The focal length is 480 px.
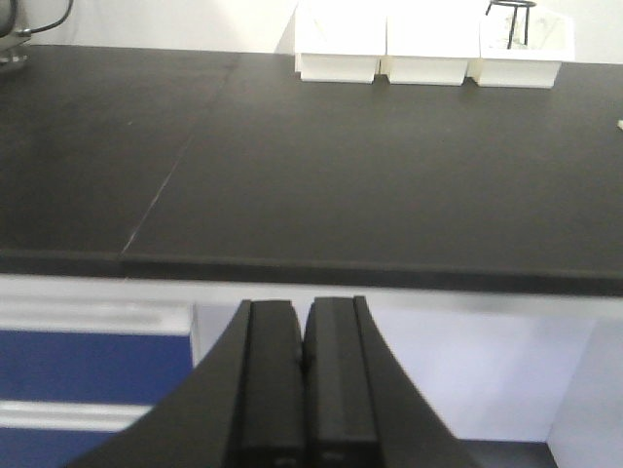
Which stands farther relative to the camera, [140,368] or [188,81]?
[188,81]

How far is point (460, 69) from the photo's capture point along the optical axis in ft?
2.755

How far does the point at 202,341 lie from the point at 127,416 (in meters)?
0.125

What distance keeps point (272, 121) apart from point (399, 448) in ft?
2.058

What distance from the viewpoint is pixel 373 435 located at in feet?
0.241

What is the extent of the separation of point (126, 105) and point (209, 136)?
0.587 feet

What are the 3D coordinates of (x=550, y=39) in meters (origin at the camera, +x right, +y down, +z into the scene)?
(0.445, -0.310, 0.874)

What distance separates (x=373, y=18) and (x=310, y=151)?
15.38 inches

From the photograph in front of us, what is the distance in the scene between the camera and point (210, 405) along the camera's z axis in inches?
3.08

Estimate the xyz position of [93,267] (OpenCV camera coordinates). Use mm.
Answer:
(-176, 47, 404)

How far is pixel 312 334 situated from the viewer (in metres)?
0.106

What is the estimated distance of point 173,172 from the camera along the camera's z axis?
531mm

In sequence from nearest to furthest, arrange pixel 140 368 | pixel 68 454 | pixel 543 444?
pixel 140 368 < pixel 68 454 < pixel 543 444

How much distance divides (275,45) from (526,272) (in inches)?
31.55

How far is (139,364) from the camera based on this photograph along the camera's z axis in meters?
0.485

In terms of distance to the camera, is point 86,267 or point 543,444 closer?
point 86,267

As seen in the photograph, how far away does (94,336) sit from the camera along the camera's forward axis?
467 millimetres

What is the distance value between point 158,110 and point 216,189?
0.263 meters

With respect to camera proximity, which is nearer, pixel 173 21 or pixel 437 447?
pixel 437 447

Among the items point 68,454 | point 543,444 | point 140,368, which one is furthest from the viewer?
point 543,444

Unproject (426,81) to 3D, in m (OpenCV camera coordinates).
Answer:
(0.220, -0.232, 0.858)

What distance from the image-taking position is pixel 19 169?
529 mm

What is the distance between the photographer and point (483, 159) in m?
0.586
